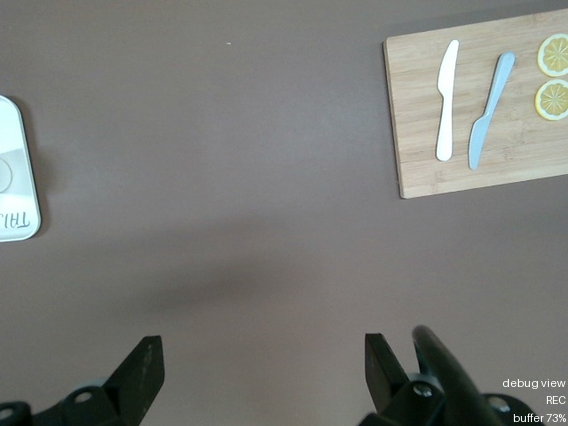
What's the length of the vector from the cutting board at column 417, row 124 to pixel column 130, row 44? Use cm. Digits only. 44.4
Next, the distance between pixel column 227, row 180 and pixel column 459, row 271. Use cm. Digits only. 40.1
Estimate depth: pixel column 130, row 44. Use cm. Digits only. 50.6
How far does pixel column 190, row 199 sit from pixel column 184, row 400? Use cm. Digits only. 34.5
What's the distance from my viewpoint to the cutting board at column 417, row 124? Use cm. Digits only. 51.3
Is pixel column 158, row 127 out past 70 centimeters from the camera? no
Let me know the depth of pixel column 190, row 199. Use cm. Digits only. 53.7
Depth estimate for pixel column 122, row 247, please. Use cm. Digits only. 54.5
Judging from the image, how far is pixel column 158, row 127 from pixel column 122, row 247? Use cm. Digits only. 19.8
